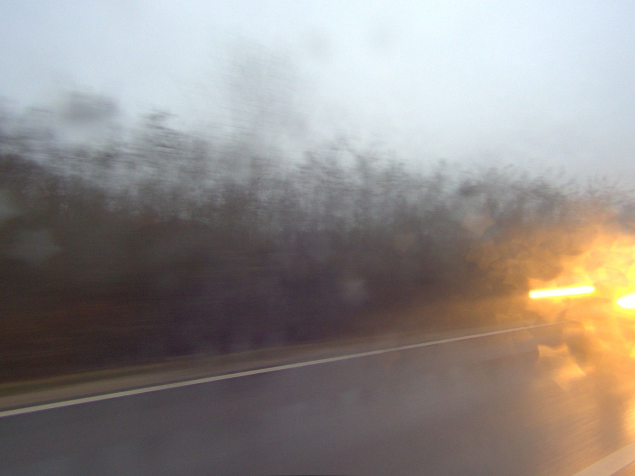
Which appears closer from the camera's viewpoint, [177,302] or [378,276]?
[177,302]

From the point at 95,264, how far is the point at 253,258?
3645mm

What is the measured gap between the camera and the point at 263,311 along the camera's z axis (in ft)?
32.4

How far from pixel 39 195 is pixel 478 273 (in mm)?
19418

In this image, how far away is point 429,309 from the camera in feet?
41.3

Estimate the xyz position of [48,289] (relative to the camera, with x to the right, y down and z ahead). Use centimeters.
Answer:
(-528, 98, 759)

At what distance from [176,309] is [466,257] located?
34.5ft

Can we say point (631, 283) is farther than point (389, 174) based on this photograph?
No

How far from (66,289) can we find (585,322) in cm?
1016

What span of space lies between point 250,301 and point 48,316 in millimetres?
4124

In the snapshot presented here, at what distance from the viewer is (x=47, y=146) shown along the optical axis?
1769cm

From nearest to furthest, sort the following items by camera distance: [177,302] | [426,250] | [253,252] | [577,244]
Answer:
1. [177,302]
2. [253,252]
3. [426,250]
4. [577,244]

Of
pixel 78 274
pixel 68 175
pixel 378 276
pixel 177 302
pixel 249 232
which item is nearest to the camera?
pixel 78 274

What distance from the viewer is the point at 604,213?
35.9m

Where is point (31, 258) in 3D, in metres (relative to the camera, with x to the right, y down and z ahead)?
(-5.60, 0.38, 7.58)

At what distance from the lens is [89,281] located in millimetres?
7844

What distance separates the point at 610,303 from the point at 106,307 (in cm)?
982

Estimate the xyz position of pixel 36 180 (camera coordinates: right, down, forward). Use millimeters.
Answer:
(-12935, -2554, 17791)

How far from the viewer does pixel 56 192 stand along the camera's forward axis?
60.0 ft

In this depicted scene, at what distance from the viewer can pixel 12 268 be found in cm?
734

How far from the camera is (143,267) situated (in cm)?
859

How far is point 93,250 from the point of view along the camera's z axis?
8295 millimetres

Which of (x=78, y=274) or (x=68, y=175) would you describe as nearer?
(x=78, y=274)
